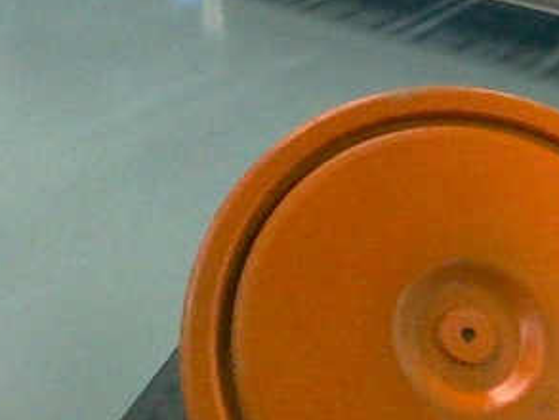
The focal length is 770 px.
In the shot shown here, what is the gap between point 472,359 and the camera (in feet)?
0.215

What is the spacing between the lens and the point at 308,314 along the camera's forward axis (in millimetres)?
66

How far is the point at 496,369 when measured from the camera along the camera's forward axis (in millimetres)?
65

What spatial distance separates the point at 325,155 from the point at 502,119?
1.5cm

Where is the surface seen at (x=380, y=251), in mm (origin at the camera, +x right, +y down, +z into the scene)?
(9, 3, 66)

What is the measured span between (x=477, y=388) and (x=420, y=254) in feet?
0.040

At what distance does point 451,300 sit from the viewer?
0.065 metres

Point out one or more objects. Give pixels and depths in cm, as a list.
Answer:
- orange cap (462, 348): 6.5 cm

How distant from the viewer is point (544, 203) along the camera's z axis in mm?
64

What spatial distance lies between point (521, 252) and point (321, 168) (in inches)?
0.72

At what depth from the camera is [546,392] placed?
6.5cm

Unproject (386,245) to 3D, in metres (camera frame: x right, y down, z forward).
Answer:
(0.009, 0.003, 0.066)

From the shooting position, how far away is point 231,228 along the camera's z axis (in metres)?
0.067

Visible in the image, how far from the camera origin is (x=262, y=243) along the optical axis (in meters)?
0.066
